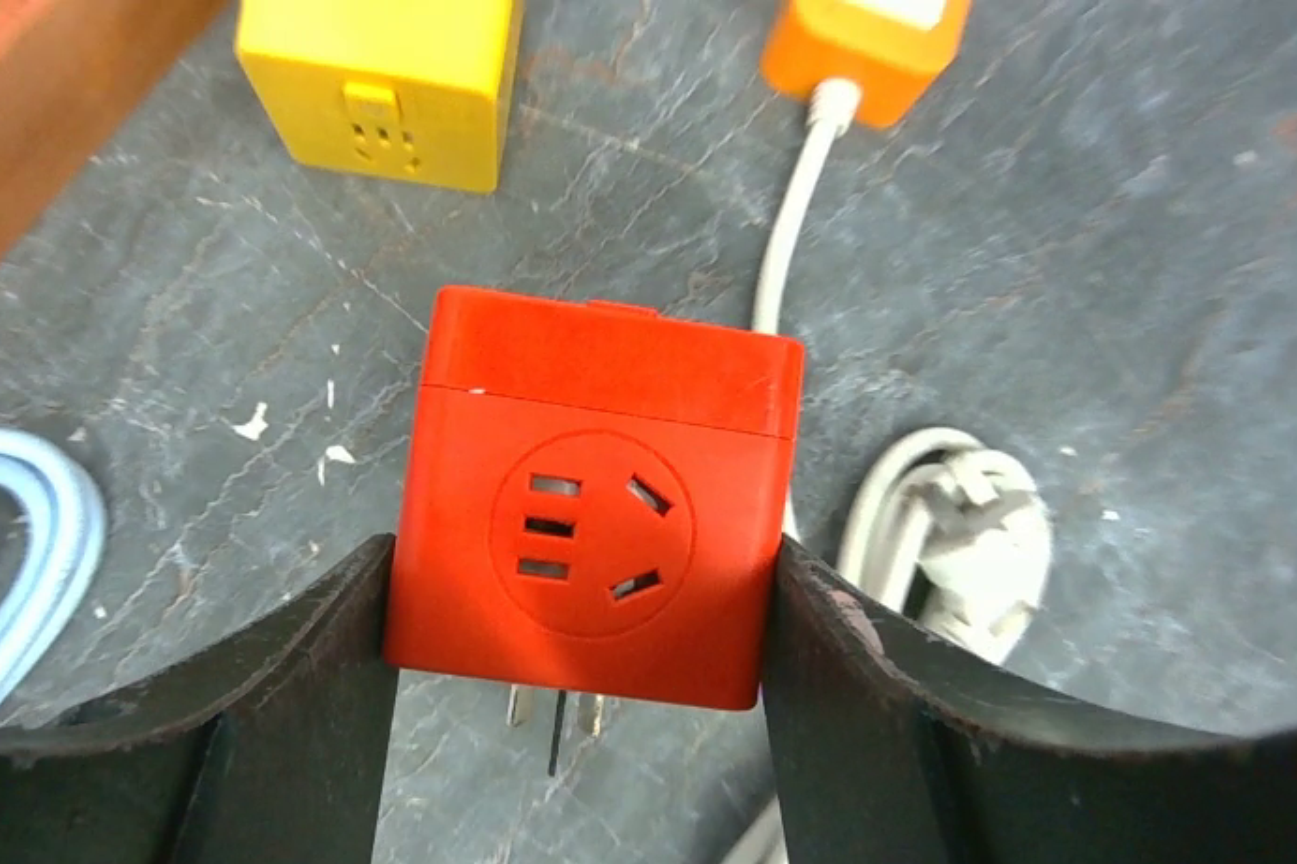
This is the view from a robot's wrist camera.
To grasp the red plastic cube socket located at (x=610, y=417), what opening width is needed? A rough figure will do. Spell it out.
Fifty-eight millimetres.

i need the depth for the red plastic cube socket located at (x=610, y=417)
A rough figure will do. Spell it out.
One hundred twenty-three millimetres.

